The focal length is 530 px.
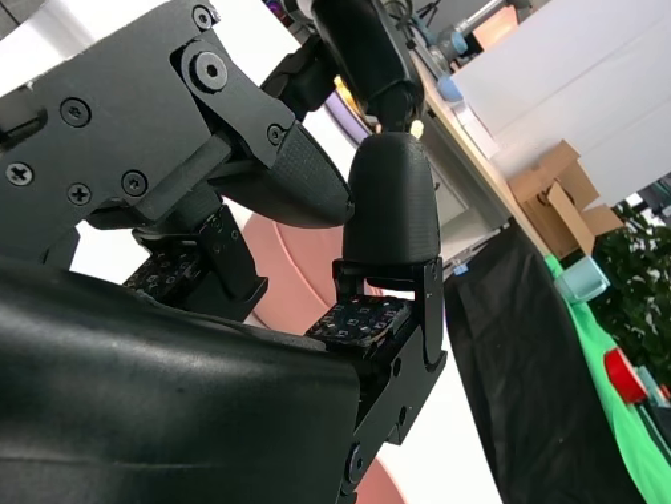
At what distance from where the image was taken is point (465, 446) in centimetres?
51.0

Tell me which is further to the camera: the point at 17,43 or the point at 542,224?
the point at 542,224

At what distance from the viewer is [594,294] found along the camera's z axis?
103.4cm

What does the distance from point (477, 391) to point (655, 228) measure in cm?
317.9

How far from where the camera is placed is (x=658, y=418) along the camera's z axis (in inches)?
41.05

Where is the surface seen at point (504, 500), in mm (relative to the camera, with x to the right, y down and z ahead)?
(279, 411, 849)

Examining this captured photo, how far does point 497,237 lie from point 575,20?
3.591 ft

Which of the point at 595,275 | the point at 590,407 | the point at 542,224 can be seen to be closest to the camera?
the point at 590,407

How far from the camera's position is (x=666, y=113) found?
6.381 feet

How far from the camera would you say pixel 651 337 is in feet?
10.606

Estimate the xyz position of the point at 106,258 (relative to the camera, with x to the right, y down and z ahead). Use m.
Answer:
(-0.115, 0.003, 0.272)

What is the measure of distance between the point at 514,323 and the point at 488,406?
172mm

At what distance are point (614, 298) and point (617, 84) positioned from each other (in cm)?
195.7

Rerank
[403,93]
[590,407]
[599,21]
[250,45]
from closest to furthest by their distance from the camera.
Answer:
1. [403,93]
2. [250,45]
3. [590,407]
4. [599,21]

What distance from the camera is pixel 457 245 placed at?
203.5cm

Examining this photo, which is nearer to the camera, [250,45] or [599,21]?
[250,45]

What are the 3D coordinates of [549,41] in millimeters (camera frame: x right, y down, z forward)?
(775, -762, 1838)

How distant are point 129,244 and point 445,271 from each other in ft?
3.277

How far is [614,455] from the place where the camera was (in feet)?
2.551

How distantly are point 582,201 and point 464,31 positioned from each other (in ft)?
2.923

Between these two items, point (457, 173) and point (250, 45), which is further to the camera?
point (457, 173)

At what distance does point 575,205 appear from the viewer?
7.021ft

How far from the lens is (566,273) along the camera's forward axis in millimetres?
1052
